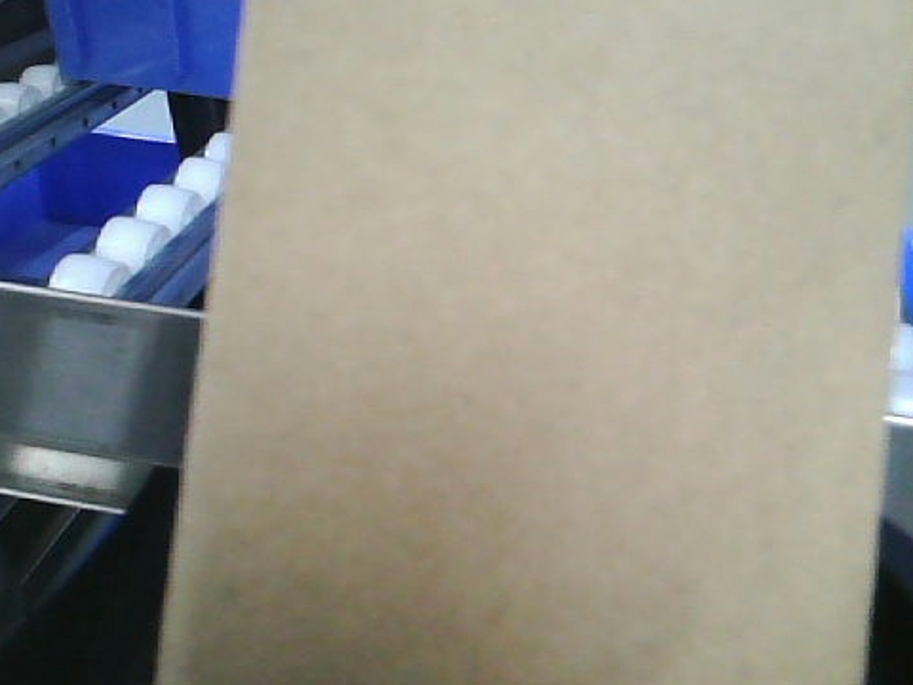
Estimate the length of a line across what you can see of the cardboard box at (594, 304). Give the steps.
Real span ≈ 5.5 cm
Edge pixels: (213, 270), (893, 332)
Span in pixels = sqrt((893 - 213)^2 + (332 - 270)^2) = 683 px
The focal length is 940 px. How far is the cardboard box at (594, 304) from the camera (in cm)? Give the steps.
Distance from the camera = focal length * real span / span in pixels = 940 * 5.5 / 683 = 7.6 cm
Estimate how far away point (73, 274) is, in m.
0.38
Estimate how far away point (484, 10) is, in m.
0.07
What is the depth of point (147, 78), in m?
0.57
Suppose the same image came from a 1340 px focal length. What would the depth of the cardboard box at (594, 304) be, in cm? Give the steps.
Distance from the camera = focal length * real span / span in pixels = 1340 * 5.5 / 683 = 10.8 cm
